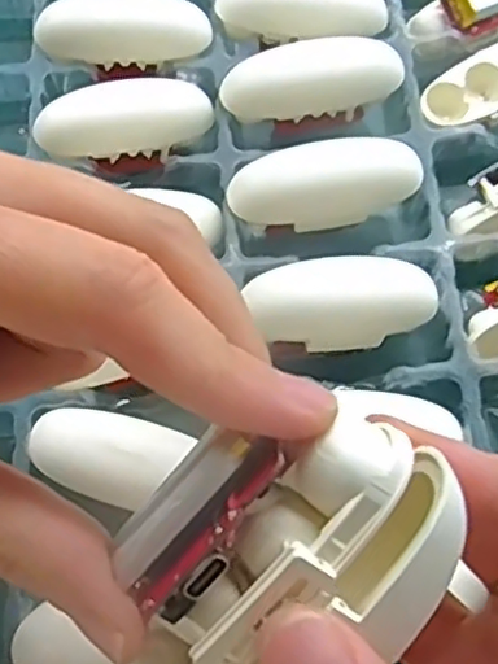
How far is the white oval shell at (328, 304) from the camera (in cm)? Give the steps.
Opposite edges: (247, 307), (438, 294)
Actual size ≈ 6.3 cm
Size in the image = √((438 - 247)² + (307 - 294)²) = 191 px
Focal length ≈ 790 px
Depth = focal length × actual size / size in the image = 790 × 6.3 / 191 = 26.1 cm
